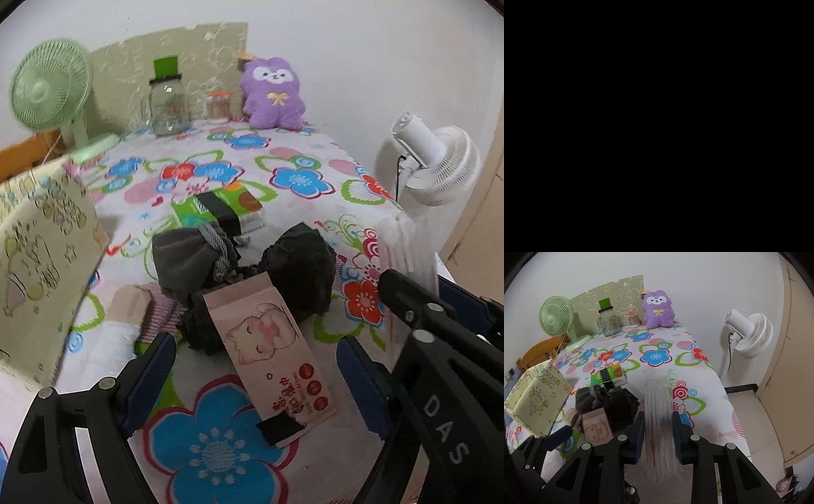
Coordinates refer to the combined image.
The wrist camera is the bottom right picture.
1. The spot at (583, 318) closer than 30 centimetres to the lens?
nope
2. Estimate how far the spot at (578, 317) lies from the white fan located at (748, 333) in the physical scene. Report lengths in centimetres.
96.0 centimetres
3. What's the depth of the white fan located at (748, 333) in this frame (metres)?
0.431 metres
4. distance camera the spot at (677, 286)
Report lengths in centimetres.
45.6 centimetres
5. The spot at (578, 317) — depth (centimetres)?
52.2 centimetres
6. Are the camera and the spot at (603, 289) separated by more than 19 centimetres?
yep
